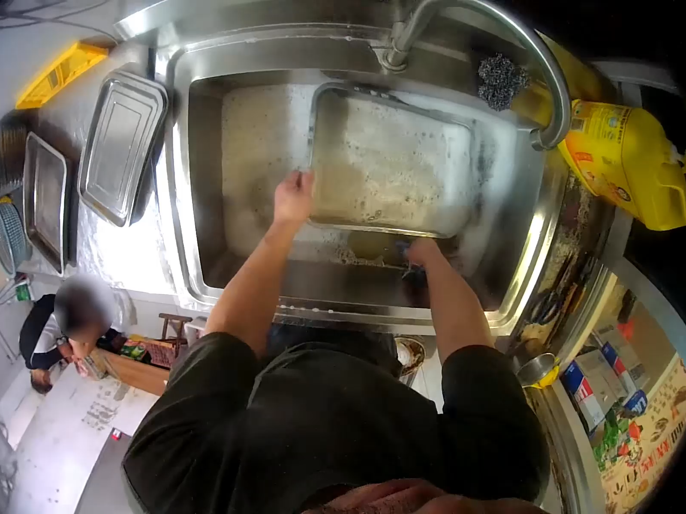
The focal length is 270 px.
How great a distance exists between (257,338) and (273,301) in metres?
0.071

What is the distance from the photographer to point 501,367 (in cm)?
28.6

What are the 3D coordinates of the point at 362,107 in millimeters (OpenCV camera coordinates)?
(47, -303, 476)

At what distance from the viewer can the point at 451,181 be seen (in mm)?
562

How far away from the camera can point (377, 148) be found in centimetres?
51.8

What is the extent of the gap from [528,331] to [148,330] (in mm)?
2269

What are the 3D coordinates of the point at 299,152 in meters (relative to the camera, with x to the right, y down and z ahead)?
(-0.091, -0.230, 0.540)

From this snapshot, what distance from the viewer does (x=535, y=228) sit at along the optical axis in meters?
0.434

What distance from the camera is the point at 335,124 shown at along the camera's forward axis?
1.581 ft

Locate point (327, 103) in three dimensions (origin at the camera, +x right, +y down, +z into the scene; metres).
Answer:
(-0.022, -0.302, 0.457)

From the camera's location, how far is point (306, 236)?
638mm

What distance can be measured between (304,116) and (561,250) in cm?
63.5

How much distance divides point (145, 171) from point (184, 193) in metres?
0.093

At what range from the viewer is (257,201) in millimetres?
587

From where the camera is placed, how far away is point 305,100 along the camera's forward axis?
0.484 meters

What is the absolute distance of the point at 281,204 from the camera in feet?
1.478

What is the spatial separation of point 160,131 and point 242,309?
33.8 centimetres
